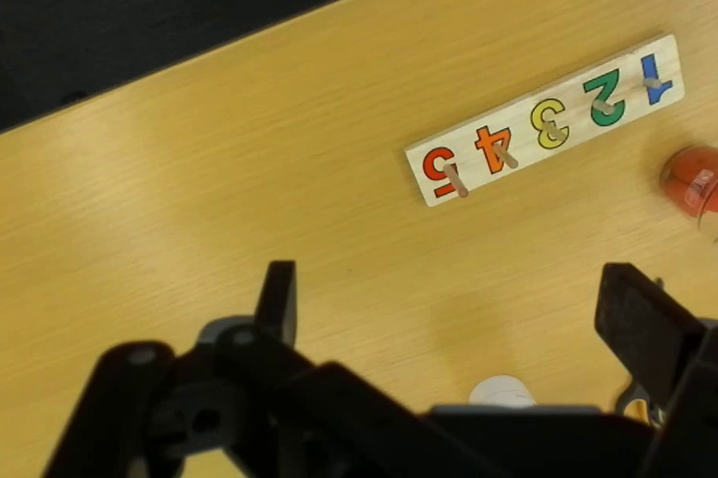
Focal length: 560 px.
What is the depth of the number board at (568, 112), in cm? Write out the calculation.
Physical span ≈ 21.6 cm
Endpoints: (416, 178), (679, 64)
Apparent span = √((679 - 416)² + (178 - 64)²) = 287 px
Depth = focal length · physical span / apparent span = 560 · 21.6 / 287 = 42.1 cm
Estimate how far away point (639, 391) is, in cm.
56.4
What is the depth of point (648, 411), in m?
0.578
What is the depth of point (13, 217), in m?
0.451
